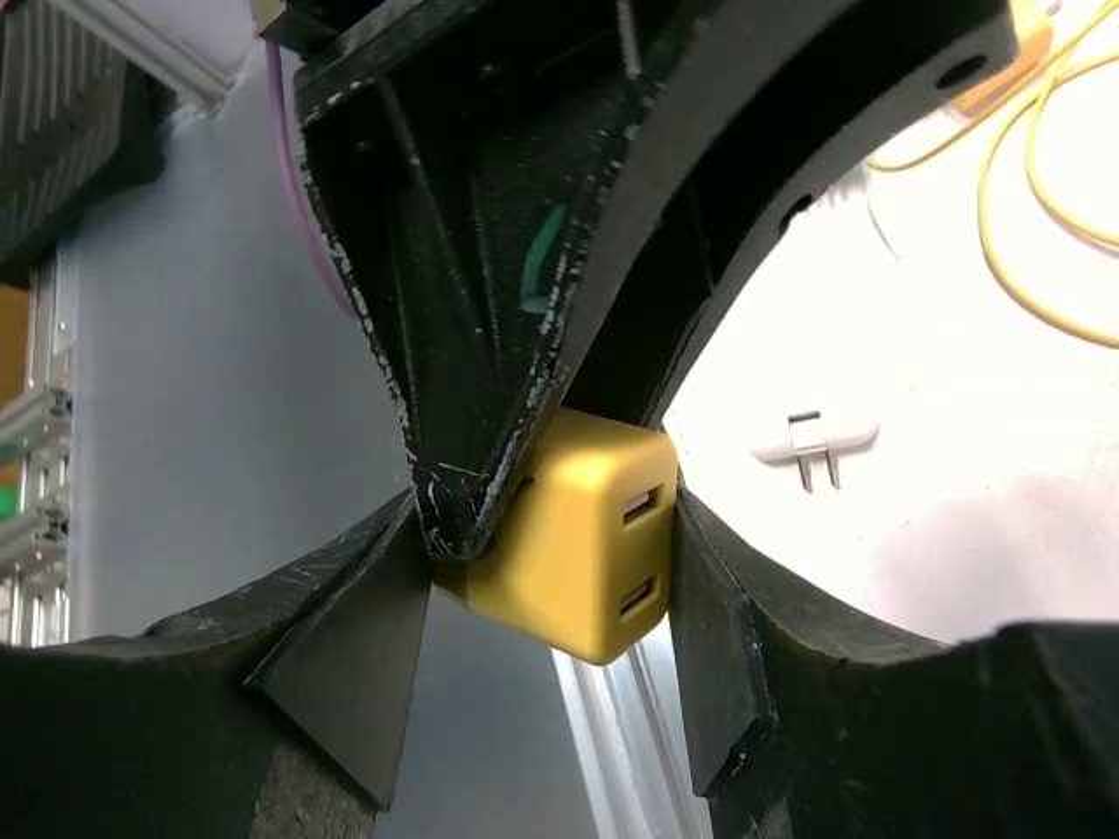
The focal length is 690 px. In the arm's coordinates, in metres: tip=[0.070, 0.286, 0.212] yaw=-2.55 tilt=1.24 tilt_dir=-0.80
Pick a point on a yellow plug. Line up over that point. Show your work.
Yellow plug: at (572, 572)
Where the gripper would land: (548, 501)
Gap right in the image ≈ 0.018 m
Gap up in the image ≈ -0.018 m
Image right, in the arm's axes = (cos(yaw), sin(yaw)) = (cos(-2.55), sin(-2.55)) = (-0.830, -0.558)
Image up, in the arm's axes = (-sin(yaw), cos(yaw)) = (0.558, -0.830)
Move = gap right · image right + gap up · image up = 0.018 · (-0.830, -0.558) + (-0.018) · (0.558, -0.830) = (-0.025, 0.005) m
Goal = tip + move = (0.070, 0.286) + (-0.025, 0.005) = (0.045, 0.291) m
Distance to move = √((-0.025)² + 0.005²) = 0.025 m
Lined up before the move (within 0.02 m)? 0.025 ≥ 0.02, so no
